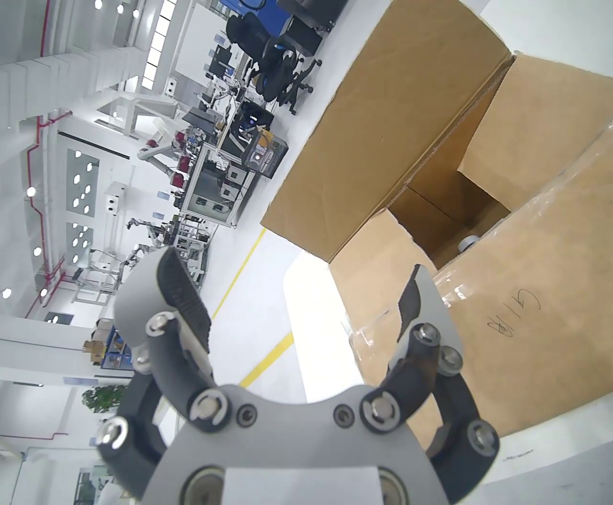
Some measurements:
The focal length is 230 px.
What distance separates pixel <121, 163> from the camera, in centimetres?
624.9 cm
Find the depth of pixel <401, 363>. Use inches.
2.9 in
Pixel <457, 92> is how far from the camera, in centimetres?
22.3 cm
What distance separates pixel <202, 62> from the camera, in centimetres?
579.5 cm
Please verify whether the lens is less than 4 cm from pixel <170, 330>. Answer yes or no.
no
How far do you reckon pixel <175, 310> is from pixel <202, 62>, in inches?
317.1 in
